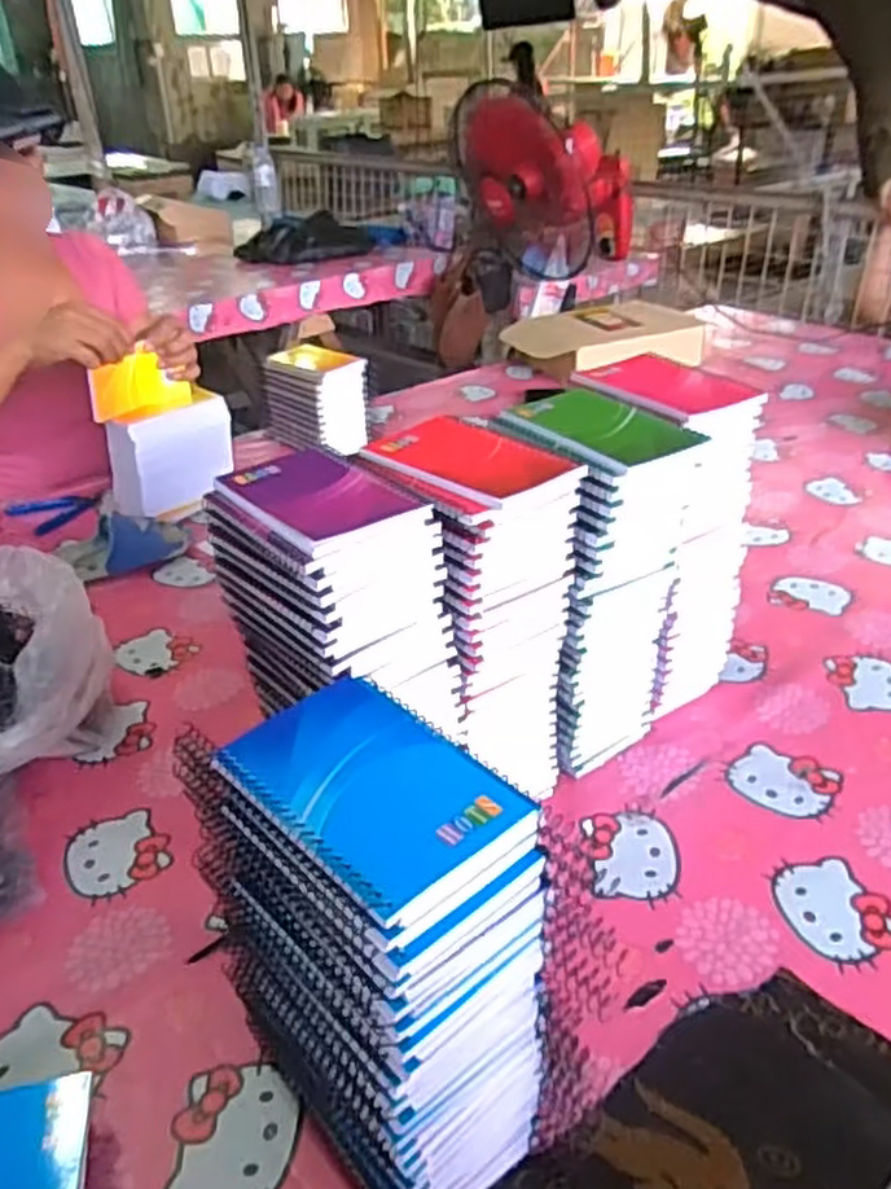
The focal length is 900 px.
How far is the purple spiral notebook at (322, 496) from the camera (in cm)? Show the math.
Edge pixels: (210, 494), (433, 517)
Real size: about 13.8 cm
Apparent size = sqrt((433 - 210)^2 + (517 - 494)^2) = 224 px
Depth = focal length * real size / apparent size = 900 * 13.8 / 224 = 55.4 cm
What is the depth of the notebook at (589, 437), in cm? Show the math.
Edge pixels: (496, 420), (708, 440)
Real size: about 14.9 cm
Apparent size = sqrt((708 - 496)^2 + (440 - 420)^2) = 213 px
Depth = focal length * real size / apparent size = 900 * 14.9 / 213 = 63.0 cm
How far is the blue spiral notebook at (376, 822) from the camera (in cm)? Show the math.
Edge pixels: (283, 710), (463, 884)
Real size: about 11.1 cm
Apparent size = sqrt((463 - 283)^2 + (884 - 710)^2) = 250 px
Depth = focal length * real size / apparent size = 900 * 11.1 / 250 = 40.0 cm
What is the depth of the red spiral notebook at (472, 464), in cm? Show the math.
Edge pixels: (361, 453), (582, 477)
Real size: about 14.4 cm
Apparent size = sqrt((582 - 361)^2 + (477 - 453)^2) = 222 px
Depth = focal length * real size / apparent size = 900 * 14.4 / 222 = 58.4 cm
